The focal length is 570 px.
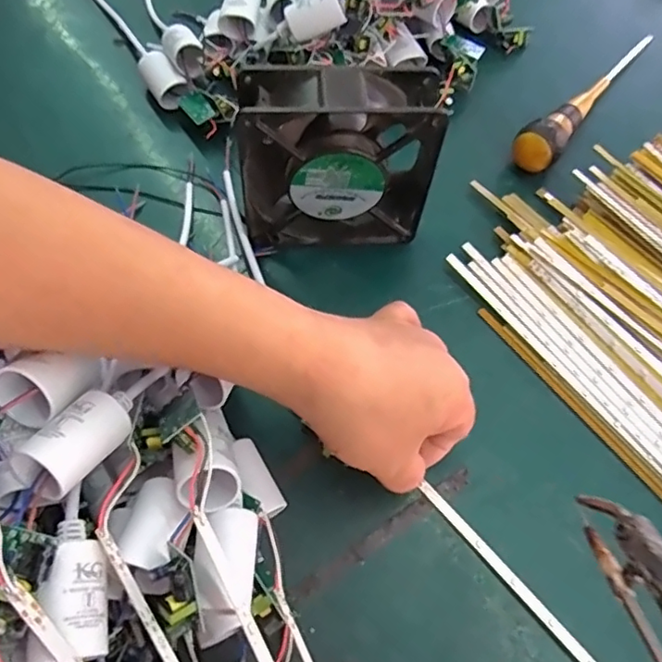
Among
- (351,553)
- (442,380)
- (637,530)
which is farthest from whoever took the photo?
(351,553)

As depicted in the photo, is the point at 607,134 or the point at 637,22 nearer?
the point at 607,134

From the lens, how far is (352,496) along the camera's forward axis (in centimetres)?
33.0

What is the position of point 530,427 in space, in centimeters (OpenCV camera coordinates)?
(12.2, 5.9, 35.3)

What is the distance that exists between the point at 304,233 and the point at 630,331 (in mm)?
226

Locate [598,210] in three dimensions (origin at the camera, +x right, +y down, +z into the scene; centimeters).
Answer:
(19.2, -8.7, 41.1)

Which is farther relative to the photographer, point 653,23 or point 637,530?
point 653,23

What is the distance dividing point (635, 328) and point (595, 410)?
0.063 m

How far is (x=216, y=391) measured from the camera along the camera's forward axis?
0.299m

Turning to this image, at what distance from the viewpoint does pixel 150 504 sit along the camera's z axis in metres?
0.259

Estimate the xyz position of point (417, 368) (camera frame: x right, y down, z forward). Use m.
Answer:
(0.040, 0.017, 0.268)

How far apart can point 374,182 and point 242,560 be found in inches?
9.00

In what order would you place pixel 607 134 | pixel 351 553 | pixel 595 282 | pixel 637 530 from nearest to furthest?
pixel 637 530 < pixel 351 553 < pixel 595 282 < pixel 607 134

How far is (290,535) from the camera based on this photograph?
31.5 cm

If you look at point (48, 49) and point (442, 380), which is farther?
point (48, 49)

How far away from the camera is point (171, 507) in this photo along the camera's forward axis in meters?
0.255

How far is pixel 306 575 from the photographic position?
303mm

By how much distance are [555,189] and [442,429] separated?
268 millimetres

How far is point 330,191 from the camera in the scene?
362mm

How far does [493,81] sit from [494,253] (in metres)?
0.211

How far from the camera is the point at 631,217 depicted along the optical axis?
398 mm

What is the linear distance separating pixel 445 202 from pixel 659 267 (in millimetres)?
153

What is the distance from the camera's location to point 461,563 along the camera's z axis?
31.4 cm
